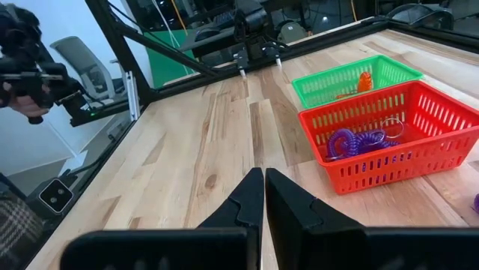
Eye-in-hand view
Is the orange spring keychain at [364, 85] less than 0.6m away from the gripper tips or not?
yep

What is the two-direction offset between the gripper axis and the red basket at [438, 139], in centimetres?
It's 16.9cm right and 2.4cm down in the gripper's frame.

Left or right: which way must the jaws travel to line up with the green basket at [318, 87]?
Should be right.

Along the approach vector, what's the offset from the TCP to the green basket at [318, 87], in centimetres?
I'd say 30.9cm.

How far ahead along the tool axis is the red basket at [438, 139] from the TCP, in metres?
Approx. 0.109m.

